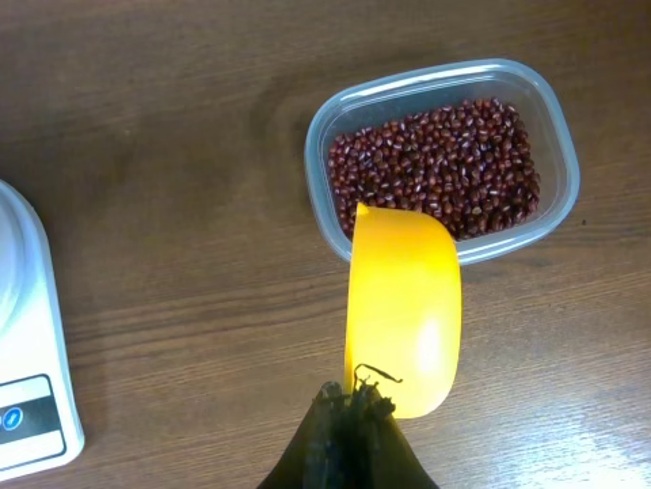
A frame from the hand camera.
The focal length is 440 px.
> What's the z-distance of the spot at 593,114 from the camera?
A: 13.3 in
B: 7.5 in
A
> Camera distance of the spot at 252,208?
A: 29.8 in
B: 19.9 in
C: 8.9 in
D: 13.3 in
D
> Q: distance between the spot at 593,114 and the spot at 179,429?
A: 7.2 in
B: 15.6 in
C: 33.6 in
B
